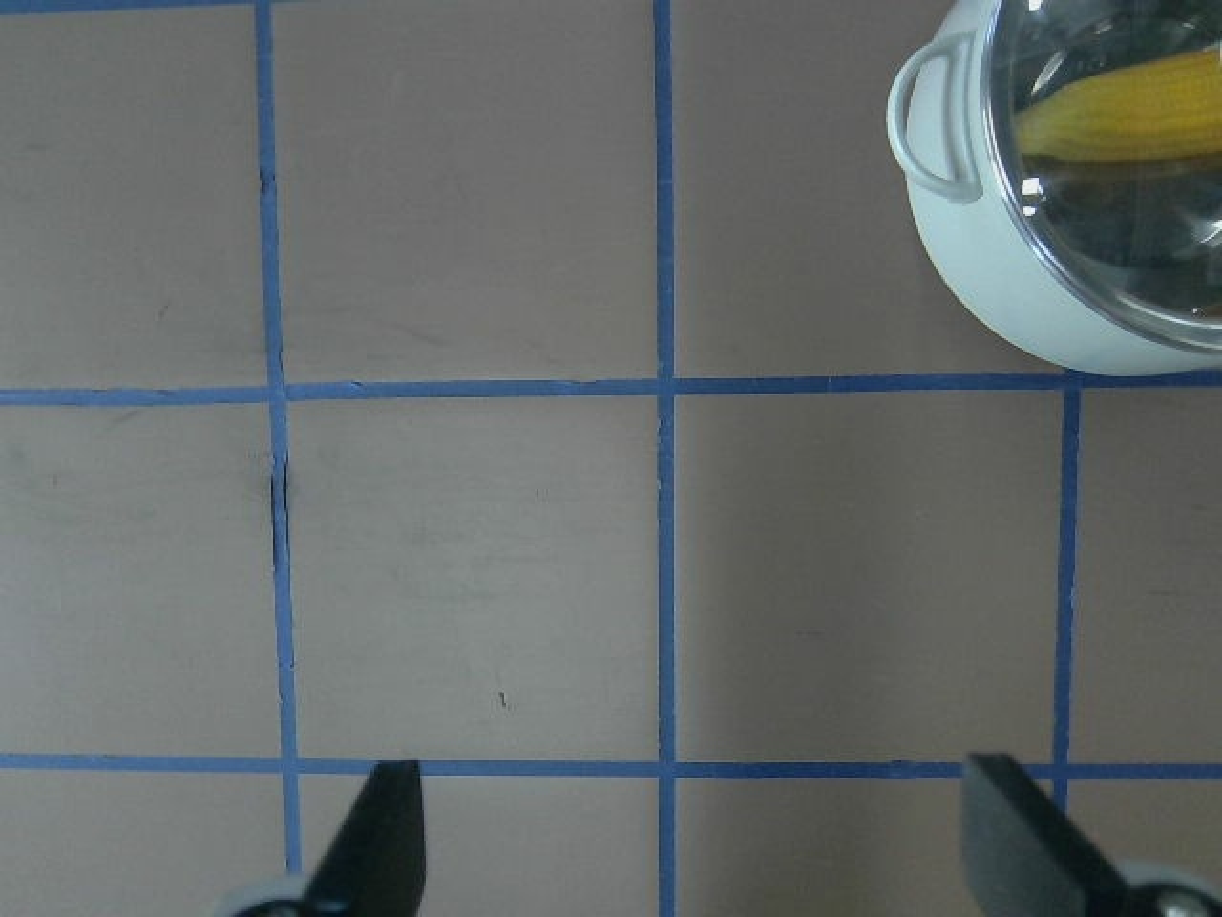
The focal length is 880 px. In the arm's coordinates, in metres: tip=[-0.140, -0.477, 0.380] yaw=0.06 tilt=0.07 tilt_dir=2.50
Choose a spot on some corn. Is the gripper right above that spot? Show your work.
Corn: pixel (1142, 113)
Going straight down, the gripper lands at: (672, 519)
Error right in the picture: about 0.229 m
Error up in the picture: about 0.208 m
Picture right, in the arm's axes = (cos(yaw), sin(yaw)) = (cos(0.06), sin(0.06)) = (0.998, 0.060)
Picture up, in the arm's axes = (-sin(yaw), cos(yaw)) = (-0.060, 0.998)
Move = error right * picture right + error up * picture up = 0.229 * (0.998, 0.060) + 0.208 * (-0.060, 0.998) = (0.216, 0.221) m
Goal = tip + move = (-0.140, -0.477) + (0.216, 0.221) = (0.076, -0.256) m
Distance to move = sqrt(0.216^2 + 0.221^2) = 0.309 m
Lined up (within 0.02 m)? 0.309 >= 0.02, so no
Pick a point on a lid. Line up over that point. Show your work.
Lid: pixel (1100, 86)
Going straight down, the gripper lands at: (672, 519)
Error right in the picture: about 0.210 m
Error up in the picture: about 0.222 m
Picture right, in the arm's axes = (cos(yaw), sin(yaw)) = (cos(0.06), sin(0.06)) = (0.998, 0.060)
Picture up, in the arm's axes = (-sin(yaw), cos(yaw)) = (-0.060, 0.998)
Move = error right * picture right + error up * picture up = 0.210 * (0.998, 0.060) + 0.222 * (-0.060, 0.998) = (0.196, 0.234) m
Goal = tip + move = (-0.140, -0.477) + (0.196, 0.234) = (0.056, -0.243) m
Distance to move = sqrt(0.196^2 + 0.234^2) = 0.305 m
Lined up before moving (within 0.02 m)? 0.305 >= 0.02, so no
